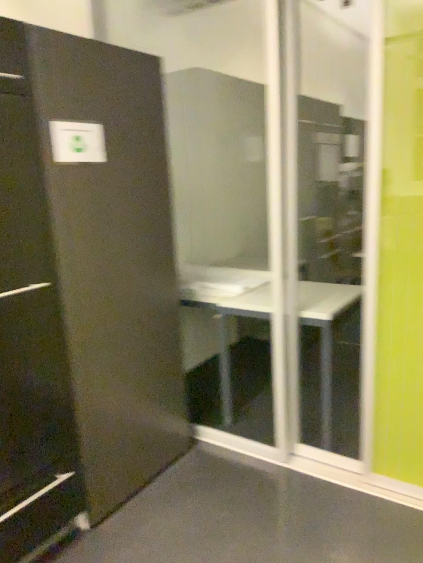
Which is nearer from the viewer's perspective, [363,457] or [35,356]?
[35,356]

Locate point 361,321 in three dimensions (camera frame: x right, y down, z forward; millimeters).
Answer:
(672, 204, 2105)

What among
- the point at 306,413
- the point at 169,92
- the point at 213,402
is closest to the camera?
the point at 306,413

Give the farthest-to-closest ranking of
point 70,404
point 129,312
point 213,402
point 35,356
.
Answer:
point 213,402 > point 129,312 > point 70,404 > point 35,356

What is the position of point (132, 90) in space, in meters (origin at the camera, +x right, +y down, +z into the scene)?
(-0.33, -0.79, 2.00)

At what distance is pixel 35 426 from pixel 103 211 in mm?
835

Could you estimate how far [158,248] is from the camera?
2119mm

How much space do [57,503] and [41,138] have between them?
4.41 feet

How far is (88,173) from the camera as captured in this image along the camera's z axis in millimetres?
1771

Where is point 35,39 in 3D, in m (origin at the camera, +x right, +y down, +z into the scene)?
(-0.56, -0.76, 1.52)

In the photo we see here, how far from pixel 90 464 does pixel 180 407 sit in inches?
28.0

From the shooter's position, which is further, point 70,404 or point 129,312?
point 129,312

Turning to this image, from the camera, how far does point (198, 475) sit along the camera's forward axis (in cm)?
220

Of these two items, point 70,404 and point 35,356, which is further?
point 70,404

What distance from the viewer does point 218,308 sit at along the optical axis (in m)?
2.50

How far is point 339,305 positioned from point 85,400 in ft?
4.14

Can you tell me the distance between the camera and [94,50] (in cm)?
177

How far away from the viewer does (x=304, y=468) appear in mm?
2215

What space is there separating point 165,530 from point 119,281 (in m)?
1.01

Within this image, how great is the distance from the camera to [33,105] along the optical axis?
1544 mm

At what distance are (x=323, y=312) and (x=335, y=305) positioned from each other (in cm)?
11

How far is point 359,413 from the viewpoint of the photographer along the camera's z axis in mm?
2109

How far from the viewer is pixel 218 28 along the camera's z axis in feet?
9.96
